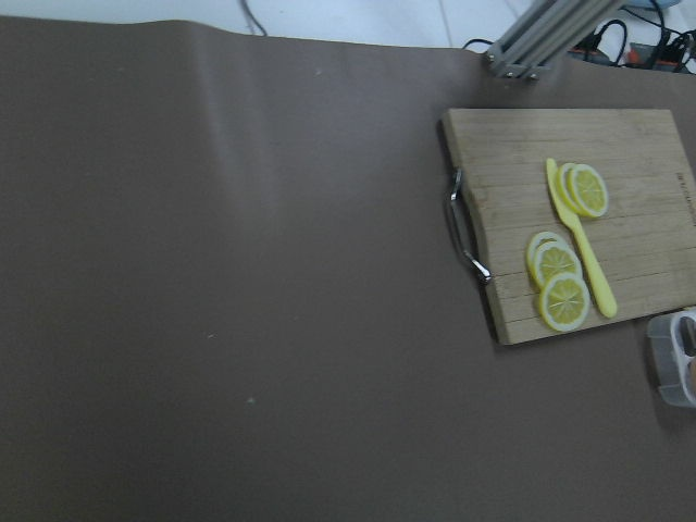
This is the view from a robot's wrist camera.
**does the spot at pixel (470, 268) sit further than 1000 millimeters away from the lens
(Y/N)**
N

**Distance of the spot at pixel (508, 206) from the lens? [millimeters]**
about 514 millimeters

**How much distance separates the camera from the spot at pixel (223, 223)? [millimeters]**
about 412 millimeters

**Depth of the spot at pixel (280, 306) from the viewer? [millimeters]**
about 414 millimeters

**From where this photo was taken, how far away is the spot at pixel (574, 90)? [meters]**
about 0.598 meters

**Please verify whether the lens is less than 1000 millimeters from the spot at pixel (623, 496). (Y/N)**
Y

